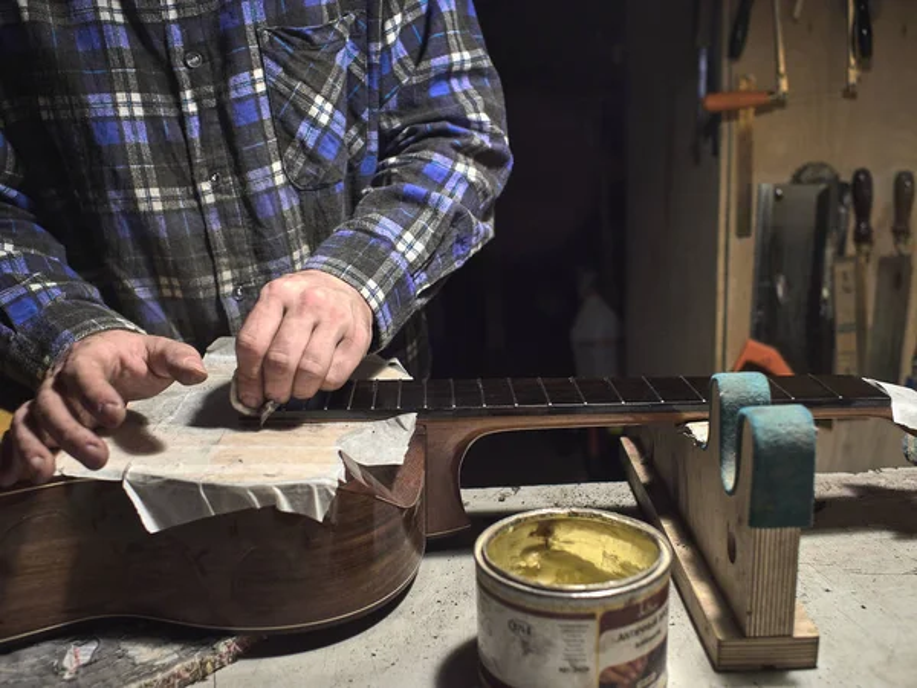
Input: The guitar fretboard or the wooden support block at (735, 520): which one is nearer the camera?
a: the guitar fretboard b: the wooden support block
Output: b
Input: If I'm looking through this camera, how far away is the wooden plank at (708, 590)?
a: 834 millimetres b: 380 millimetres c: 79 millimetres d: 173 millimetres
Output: a
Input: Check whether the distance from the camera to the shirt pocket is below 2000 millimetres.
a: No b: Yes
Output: b
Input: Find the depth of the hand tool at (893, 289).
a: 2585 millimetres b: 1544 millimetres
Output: b
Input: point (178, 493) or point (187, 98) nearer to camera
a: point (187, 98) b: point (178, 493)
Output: b
